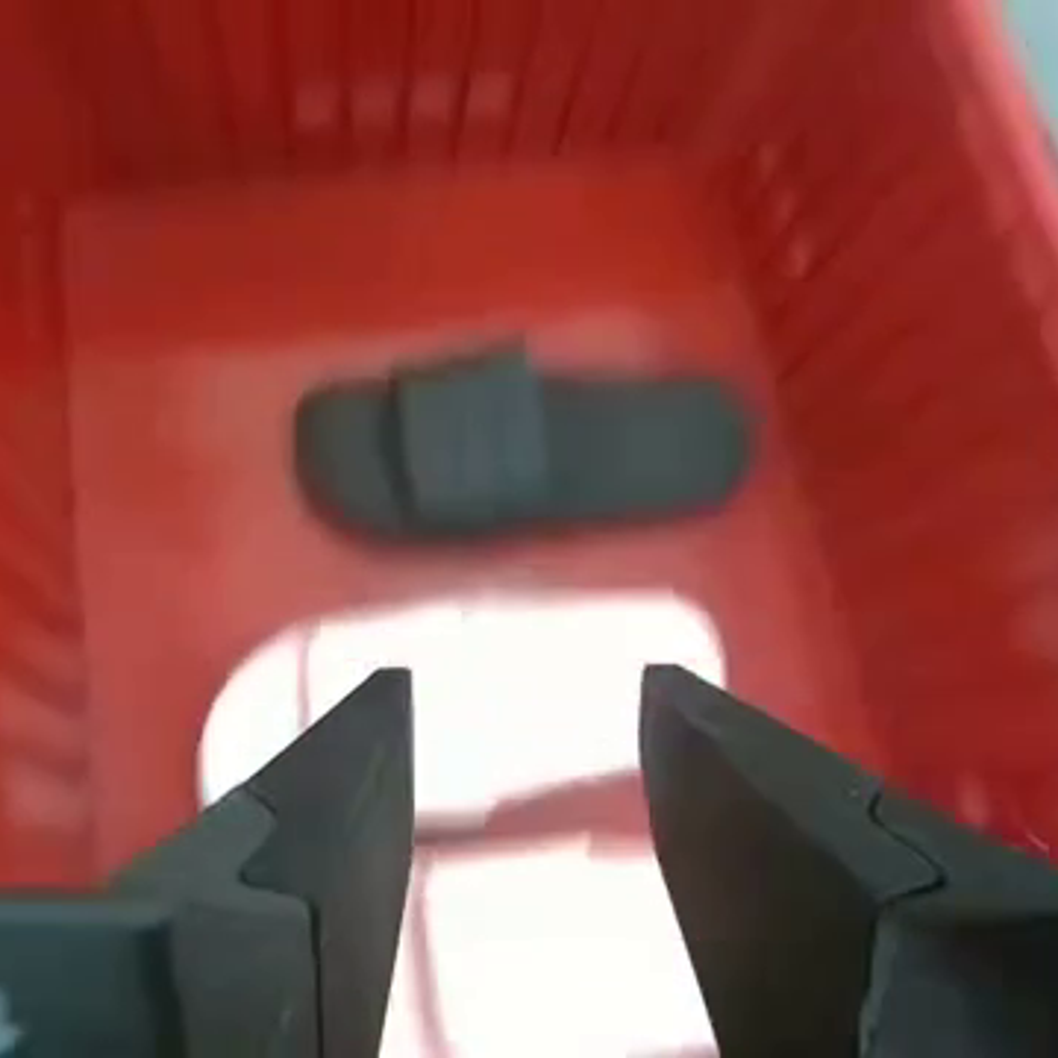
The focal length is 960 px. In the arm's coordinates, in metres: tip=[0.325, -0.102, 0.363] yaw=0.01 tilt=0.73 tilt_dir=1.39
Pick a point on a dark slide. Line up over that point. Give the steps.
Dark slide: pixel (468, 451)
Spot straight below the gripper: (332, 844)
Offset right in the picture ~ 0.056 m
Offset up in the picture ~ 0.183 m
Picture right, in the arm's axes = (cos(yaw), sin(yaw)) = (cos(0.01), sin(0.01)) = (1.000, 0.010)
Picture up, in the arm's axes = (-sin(yaw), cos(yaw)) = (-0.010, 1.000)
Move = offset right * picture right + offset up * picture up = 0.056 * (1.000, 0.010) + 0.183 * (-0.010, 1.000) = (0.054, 0.184) m
Target = tip + move = (0.325, -0.102) + (0.054, 0.184) = (0.379, 0.082) m
Distance to move = sqrt(0.054**2 + 0.184**2) = 0.192 m
Lined up already (within 0.02 m)? 0.192 >= 0.02, so no
